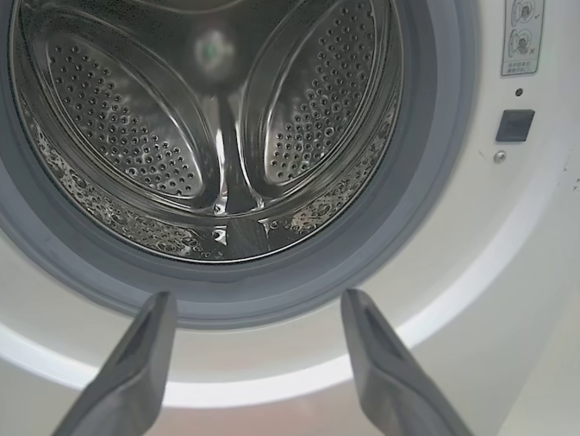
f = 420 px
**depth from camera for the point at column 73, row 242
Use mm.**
292

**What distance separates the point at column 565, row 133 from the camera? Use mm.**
297

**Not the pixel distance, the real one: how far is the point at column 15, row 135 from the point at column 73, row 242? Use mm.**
83

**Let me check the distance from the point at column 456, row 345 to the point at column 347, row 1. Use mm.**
420

